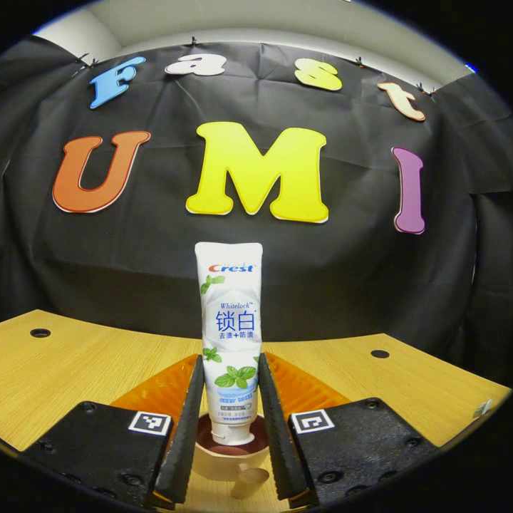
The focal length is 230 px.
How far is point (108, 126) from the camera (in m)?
0.483
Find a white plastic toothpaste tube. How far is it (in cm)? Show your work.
Location: (229, 335)
Endpoints: (202, 343), (261, 344)
Apparent size = sqrt((261 - 202)^2 + (344 - 343)^2) = 59 px
Real size: about 3.4 cm
Depth = focal length * real size / apparent size = 230 * 3.4 / 59 = 13.3 cm
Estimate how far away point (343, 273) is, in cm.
52.7
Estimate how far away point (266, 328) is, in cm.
52.2
